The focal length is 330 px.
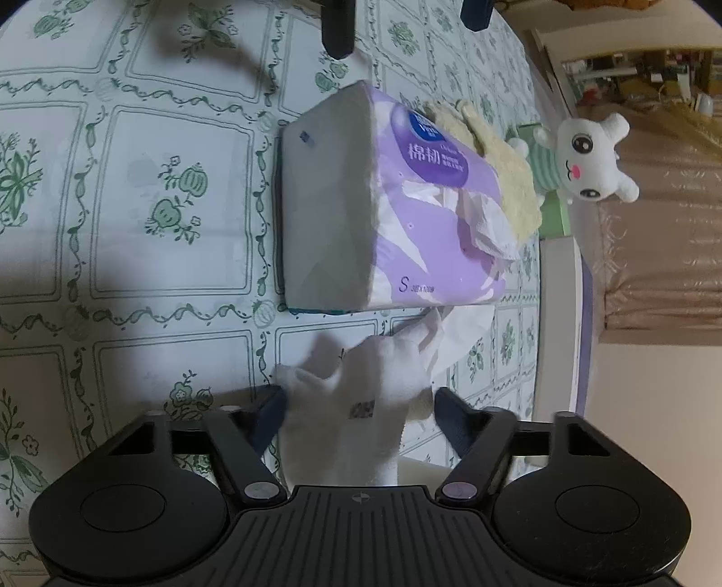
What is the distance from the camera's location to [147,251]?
89mm

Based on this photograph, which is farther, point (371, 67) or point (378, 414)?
point (371, 67)

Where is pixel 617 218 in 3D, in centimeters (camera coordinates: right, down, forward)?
(145.1, -53.1, 144.4)

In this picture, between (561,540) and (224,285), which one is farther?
(224,285)

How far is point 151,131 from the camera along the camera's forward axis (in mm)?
85

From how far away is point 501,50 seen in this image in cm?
35.8

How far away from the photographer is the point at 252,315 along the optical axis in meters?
0.118

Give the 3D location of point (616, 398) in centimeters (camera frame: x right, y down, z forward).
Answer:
(94.7, 31.5, 96.1)

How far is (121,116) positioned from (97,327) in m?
0.069

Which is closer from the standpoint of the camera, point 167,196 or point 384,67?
point 167,196

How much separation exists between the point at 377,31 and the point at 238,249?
0.179 m

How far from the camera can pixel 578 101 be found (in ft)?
4.555

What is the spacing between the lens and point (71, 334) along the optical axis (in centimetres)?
7.4

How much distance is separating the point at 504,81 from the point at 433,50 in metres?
0.205

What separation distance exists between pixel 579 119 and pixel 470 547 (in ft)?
1.496

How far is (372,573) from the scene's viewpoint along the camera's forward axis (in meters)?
0.038

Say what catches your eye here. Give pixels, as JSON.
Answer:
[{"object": "white sock", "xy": [361, 406]}]

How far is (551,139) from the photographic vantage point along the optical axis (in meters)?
0.339
